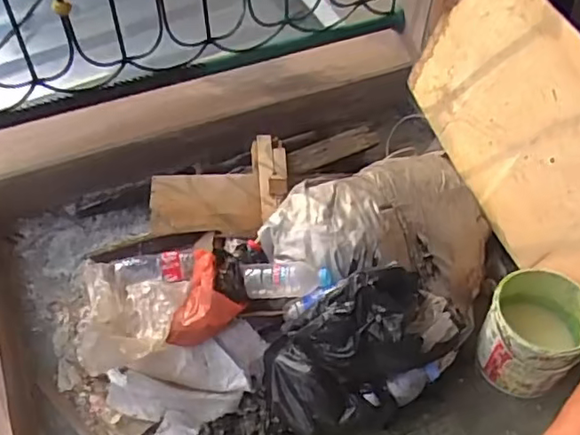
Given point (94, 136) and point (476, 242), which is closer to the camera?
point (476, 242)

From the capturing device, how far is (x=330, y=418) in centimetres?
104.5

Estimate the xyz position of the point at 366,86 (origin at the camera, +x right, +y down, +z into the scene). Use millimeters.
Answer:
(213, -364, 1705)

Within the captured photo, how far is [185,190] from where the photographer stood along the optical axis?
1392 millimetres

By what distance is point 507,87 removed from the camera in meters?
1.258

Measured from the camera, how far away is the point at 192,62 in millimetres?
1564

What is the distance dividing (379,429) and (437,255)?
1.183 feet

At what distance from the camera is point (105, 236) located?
148.8 centimetres

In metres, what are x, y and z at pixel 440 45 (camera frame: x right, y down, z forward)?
(0.358, -0.406, 1.454)

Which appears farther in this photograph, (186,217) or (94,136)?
(94,136)

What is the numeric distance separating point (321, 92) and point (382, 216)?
0.600 m

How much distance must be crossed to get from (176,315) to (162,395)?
5.77 inches

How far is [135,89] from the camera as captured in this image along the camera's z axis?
156.7 centimetres

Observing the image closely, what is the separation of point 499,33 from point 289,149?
55.4 centimetres

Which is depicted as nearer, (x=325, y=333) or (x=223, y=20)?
(x=325, y=333)

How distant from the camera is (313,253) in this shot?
1.122 meters

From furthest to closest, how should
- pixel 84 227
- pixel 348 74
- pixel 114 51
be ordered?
pixel 114 51 > pixel 348 74 > pixel 84 227

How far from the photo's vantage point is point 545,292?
117.9 centimetres

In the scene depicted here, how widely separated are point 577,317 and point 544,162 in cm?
30.9

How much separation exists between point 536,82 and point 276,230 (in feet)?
1.904

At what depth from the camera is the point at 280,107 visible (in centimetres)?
164.3

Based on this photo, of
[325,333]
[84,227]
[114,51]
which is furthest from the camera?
[114,51]

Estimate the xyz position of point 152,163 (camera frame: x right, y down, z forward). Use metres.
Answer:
(-0.359, -0.139, 1.591)
